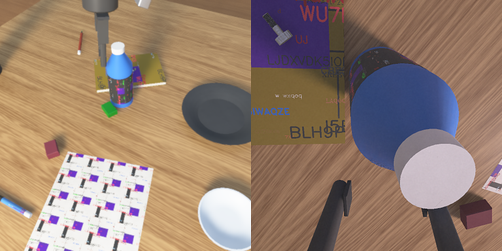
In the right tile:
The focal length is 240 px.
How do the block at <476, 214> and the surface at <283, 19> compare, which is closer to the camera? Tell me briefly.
The closer one is the surface at <283, 19>.
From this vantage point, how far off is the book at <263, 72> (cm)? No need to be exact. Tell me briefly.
Around 22 cm.
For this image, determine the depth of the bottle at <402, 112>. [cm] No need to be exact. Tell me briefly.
It's about 11 cm away.
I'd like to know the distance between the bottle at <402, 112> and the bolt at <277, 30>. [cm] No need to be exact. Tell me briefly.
15 cm or so.
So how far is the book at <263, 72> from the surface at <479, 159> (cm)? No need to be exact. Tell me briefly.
Looks like 27 cm.
